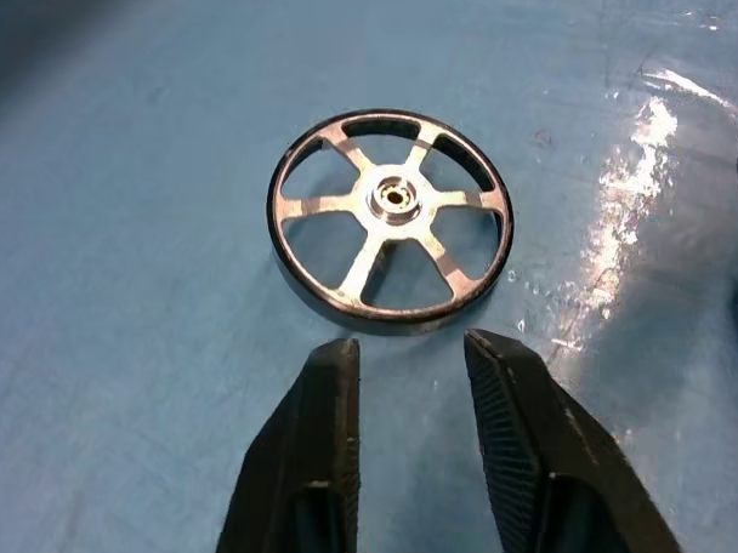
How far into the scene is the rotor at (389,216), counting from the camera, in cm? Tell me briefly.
About 16 centimeters.
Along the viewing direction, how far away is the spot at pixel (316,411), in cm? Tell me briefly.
The depth is 7 centimeters.
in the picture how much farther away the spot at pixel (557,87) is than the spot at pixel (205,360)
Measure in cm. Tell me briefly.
4 centimeters more distance.
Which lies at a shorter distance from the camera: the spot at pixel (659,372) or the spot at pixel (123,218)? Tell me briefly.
Closer: the spot at pixel (659,372)
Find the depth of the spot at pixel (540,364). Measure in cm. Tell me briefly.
Roughly 8 centimeters.
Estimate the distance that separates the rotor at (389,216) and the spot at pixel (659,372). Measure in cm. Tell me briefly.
approx 10 centimeters
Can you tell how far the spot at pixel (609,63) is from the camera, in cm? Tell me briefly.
22 centimeters, roughly.
